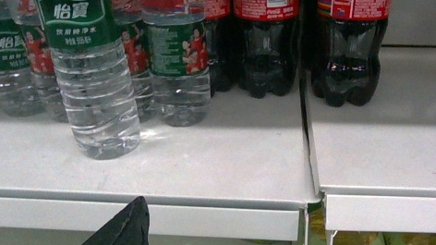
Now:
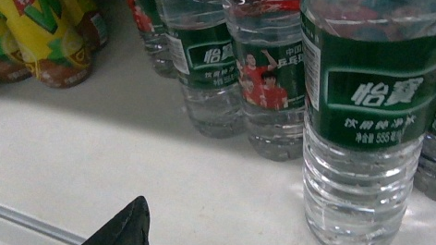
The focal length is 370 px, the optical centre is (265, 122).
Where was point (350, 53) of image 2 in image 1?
out of view
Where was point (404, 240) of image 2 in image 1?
[146, 146]
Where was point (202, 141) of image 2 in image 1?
[8, 120]
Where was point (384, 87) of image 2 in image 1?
[67, 6]
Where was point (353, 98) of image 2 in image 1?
[54, 15]
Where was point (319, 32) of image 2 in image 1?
out of view
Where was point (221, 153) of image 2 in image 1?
[23, 123]
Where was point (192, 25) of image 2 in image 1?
out of view
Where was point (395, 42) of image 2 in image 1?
out of view
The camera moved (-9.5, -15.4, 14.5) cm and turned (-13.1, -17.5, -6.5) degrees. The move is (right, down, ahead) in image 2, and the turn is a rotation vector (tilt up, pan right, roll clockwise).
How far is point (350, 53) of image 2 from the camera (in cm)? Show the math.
In image 1: out of view, so can't triangulate
Depth by eye: about 13.3 cm
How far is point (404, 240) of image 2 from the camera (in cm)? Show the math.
In image 1: (146, 146)
Lens distortion: small
Corrected for the turn = (146, 146) rotated by (13.1, 17.5, 6.5) degrees = (265, 54)
Parallax in y = 54 - 240 = -186 px
Pixels from centre = 54 - 122 = -68 px
Depth = (focal length * move down - pixels from centre * move ahead) / parallax = (370 * (-15.4) - (-68) * 14.5) / (-186) = (-5698 - (-986)) / (-186) = -4712 / (-186) = 25.3 cm
